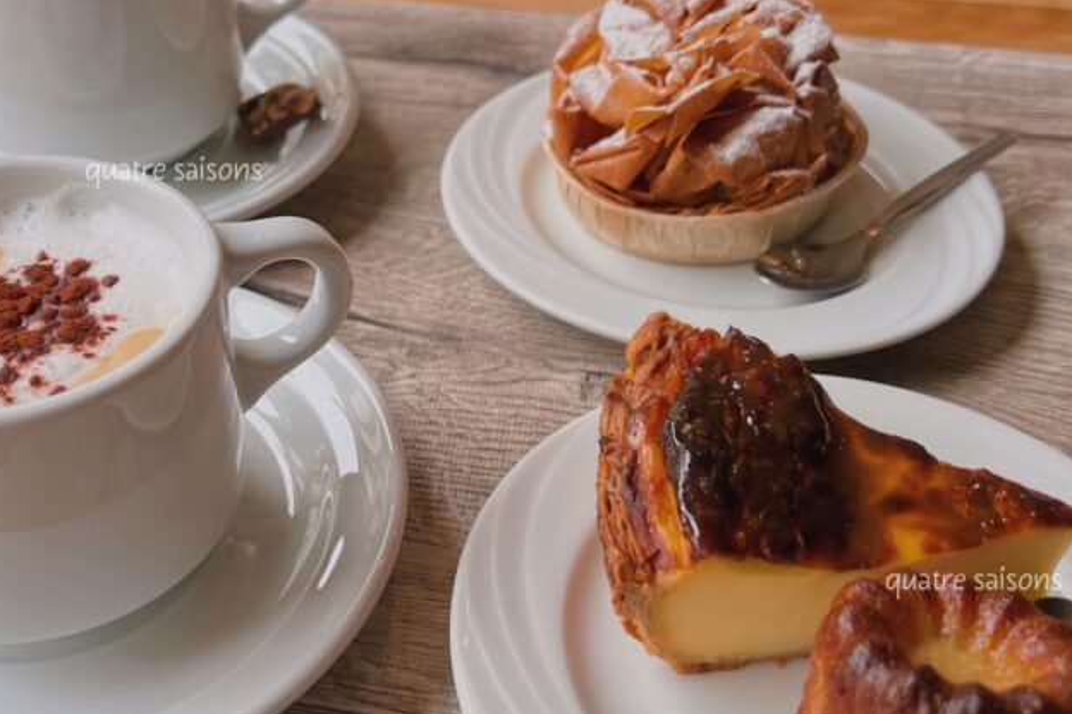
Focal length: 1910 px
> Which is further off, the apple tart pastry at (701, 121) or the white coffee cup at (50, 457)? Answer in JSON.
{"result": "apple tart pastry"}
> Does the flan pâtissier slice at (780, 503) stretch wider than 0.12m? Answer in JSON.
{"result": false}
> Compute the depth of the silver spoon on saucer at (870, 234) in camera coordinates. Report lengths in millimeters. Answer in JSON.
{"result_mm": 512}
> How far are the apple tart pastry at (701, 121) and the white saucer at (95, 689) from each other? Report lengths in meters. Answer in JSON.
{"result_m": 0.230}
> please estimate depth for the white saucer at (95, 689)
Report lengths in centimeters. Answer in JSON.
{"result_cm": 38.7}
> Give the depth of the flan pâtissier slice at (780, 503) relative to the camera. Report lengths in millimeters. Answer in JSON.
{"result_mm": 389}
